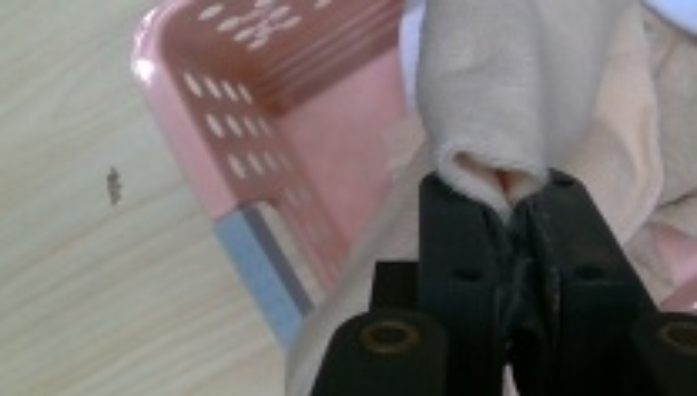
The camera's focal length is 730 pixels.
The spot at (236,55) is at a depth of 11.1 inches.
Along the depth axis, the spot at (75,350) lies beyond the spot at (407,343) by 10.1 inches.
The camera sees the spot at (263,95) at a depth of 11.9 inches.
